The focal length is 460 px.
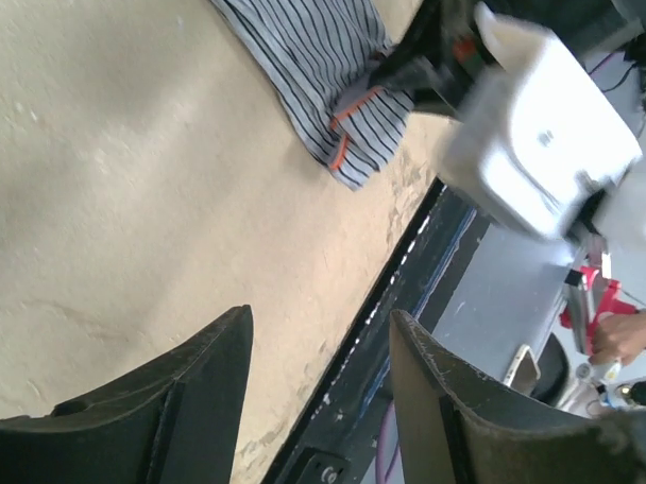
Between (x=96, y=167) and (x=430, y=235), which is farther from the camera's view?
(x=430, y=235)

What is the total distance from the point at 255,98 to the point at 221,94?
2.1 cm

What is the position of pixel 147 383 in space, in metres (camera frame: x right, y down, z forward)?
(-0.033, 0.026, 0.086)

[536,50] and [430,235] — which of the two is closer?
[536,50]

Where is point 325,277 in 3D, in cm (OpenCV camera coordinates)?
(0.2, 2.5, 32.5)

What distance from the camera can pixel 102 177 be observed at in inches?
7.70

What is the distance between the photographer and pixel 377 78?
0.26m

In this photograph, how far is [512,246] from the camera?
56.4 cm

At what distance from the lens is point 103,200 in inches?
7.83

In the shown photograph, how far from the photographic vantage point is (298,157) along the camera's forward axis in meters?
0.27

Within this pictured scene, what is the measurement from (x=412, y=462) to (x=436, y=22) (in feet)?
0.67

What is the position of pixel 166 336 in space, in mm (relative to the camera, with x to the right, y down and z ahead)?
(-81, 50, 242)

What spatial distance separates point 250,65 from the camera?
0.23 meters

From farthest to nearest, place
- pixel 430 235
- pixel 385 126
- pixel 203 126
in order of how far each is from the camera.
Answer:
pixel 430 235, pixel 385 126, pixel 203 126

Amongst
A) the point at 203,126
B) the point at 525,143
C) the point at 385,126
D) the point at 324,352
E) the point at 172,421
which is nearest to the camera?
the point at 172,421

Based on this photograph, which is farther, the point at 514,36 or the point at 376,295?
the point at 376,295

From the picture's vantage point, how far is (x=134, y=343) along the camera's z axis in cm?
22.9

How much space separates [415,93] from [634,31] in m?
0.11

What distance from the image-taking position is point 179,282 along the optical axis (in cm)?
23.8

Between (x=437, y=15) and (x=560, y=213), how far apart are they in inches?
5.58

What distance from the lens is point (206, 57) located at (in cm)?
21.3

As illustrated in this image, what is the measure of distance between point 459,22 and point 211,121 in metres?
0.12

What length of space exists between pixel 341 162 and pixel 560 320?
0.83 m
